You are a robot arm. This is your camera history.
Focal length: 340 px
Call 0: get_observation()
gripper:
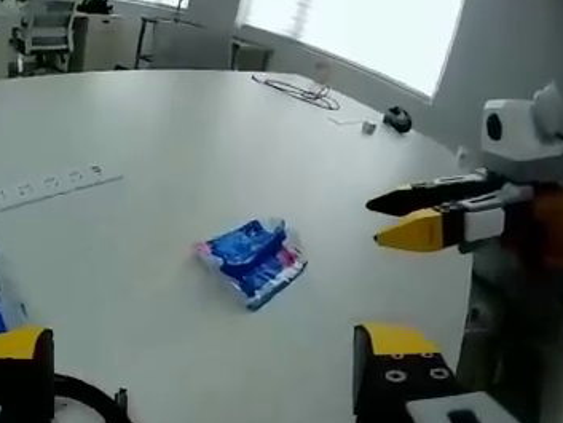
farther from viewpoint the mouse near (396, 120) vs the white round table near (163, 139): the mouse
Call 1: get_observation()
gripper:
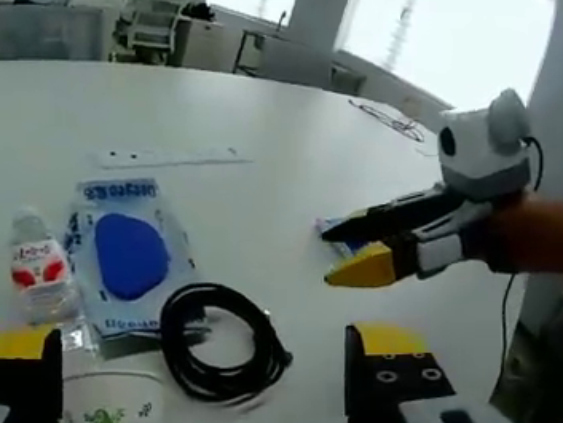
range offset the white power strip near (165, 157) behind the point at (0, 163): 17.9 centimeters
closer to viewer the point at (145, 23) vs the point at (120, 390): the point at (120, 390)
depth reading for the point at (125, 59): 285.3 centimeters
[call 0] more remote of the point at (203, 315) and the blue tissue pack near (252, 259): the blue tissue pack near (252, 259)
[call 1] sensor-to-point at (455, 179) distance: 24.9 centimeters
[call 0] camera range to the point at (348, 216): 63.5 centimeters
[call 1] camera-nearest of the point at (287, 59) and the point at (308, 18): the point at (287, 59)
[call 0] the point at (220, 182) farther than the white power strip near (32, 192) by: 20.4 centimeters
